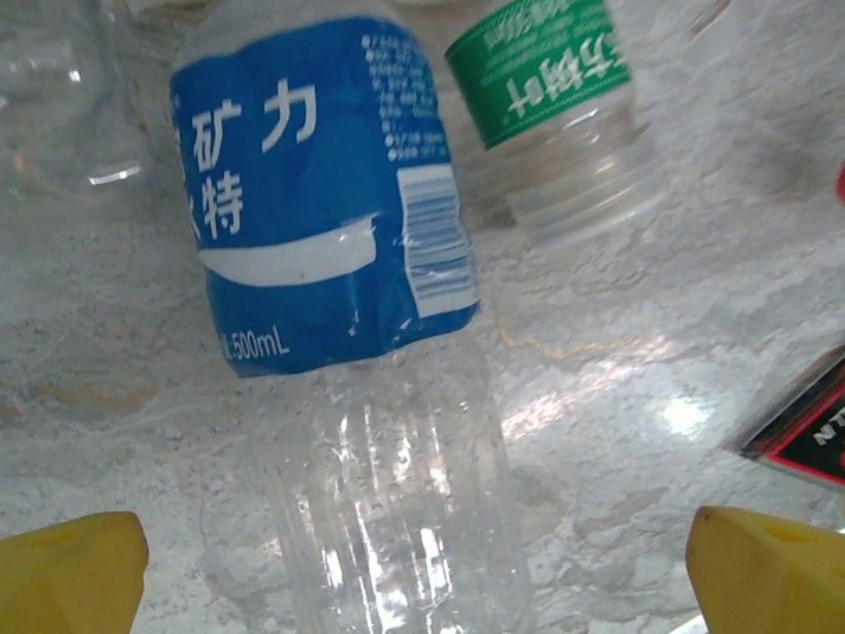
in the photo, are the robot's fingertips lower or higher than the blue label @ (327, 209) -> Lower.
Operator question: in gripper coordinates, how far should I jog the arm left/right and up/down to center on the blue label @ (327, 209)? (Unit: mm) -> Left 17 millimetres; up 48 millimetres.
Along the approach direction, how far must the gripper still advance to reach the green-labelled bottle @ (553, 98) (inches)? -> Roughly 2.8 inches.
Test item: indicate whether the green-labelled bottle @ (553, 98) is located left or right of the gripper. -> Right.
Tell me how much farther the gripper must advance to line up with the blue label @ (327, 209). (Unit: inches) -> Roughly 1.4 inches.
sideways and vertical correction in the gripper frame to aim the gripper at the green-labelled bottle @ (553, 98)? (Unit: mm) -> Right 33 millimetres; up 67 millimetres.
